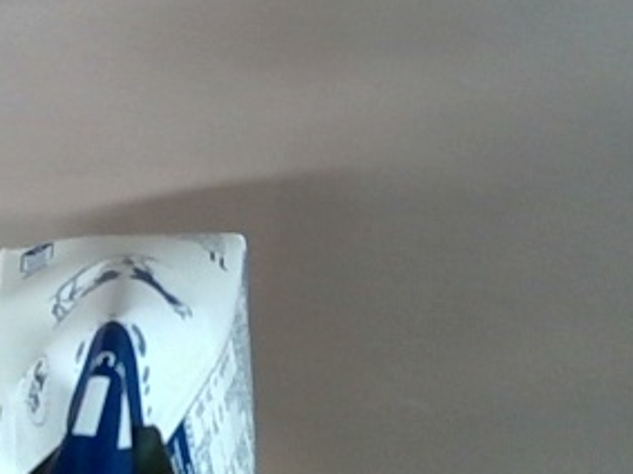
The distance between the camera and the surface at column 121, row 108 comes out to 314mm.
In this image, the depth of the surface at column 546, row 289 is roughly 367mm.
The camera is separated from the surface at column 265, row 332 by 349mm.
The distance separating the surface at column 121, row 108 and the surface at column 265, row 332 is roughly 105mm.
The straight-line distance between the surface at column 477, row 54 and the surface at column 303, row 168 is 77mm.
